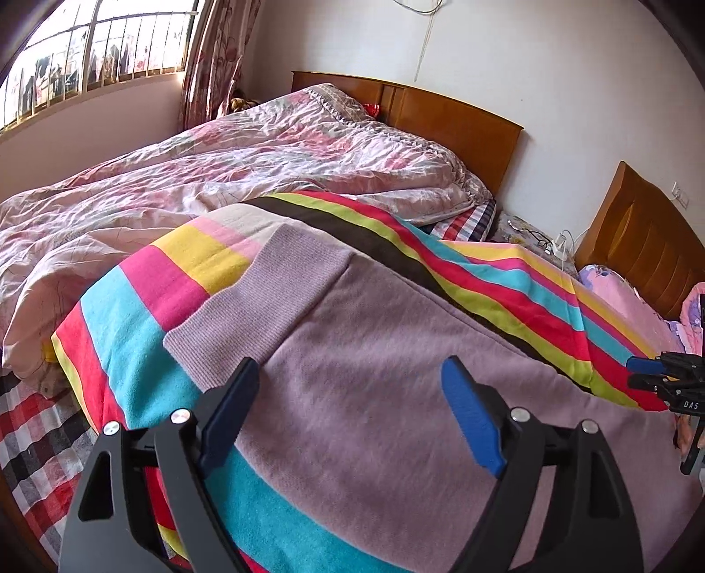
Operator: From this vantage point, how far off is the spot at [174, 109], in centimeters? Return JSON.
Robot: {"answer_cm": 127.4}
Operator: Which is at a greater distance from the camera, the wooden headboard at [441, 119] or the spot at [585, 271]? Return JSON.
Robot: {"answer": "wooden headboard at [441, 119]"}
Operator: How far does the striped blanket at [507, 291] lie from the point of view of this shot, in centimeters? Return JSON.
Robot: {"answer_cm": 32.0}
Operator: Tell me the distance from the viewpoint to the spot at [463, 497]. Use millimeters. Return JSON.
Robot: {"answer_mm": 114}
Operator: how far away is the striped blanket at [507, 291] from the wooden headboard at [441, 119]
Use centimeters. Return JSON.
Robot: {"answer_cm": 134.5}
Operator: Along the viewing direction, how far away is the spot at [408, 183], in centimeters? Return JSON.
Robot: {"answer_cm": 91.6}
